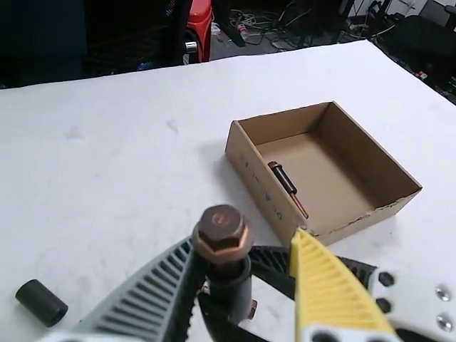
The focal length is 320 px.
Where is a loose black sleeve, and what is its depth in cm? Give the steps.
Location: (42, 303)
Opposite edges: (23, 285), (60, 319)
Apparent size = sqrt((60 - 23)^2 + (319 - 285)^2) = 50 px
Physical size ≈ 3.8 cm
Depth = focal length * physical size / apparent size = 320 * 3.8 / 50 = 24.3 cm
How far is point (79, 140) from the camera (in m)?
0.36
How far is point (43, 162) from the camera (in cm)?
33.3
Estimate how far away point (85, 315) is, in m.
0.25
